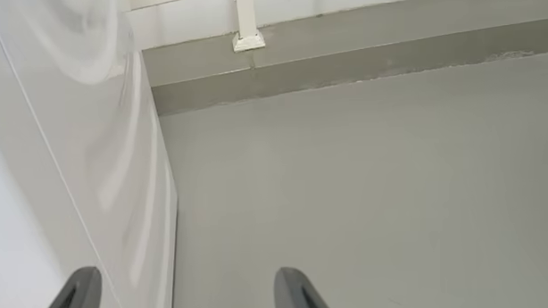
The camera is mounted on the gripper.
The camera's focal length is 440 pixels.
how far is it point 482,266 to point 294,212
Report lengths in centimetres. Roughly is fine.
Around 25 centimetres

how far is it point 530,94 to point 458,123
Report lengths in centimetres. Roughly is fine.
Around 16 centimetres

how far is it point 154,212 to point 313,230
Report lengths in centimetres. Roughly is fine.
Around 25 centimetres

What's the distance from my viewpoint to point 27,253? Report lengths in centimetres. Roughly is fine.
Around 23 centimetres

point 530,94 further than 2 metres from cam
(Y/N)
N

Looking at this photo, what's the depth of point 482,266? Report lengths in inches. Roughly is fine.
Around 24 inches

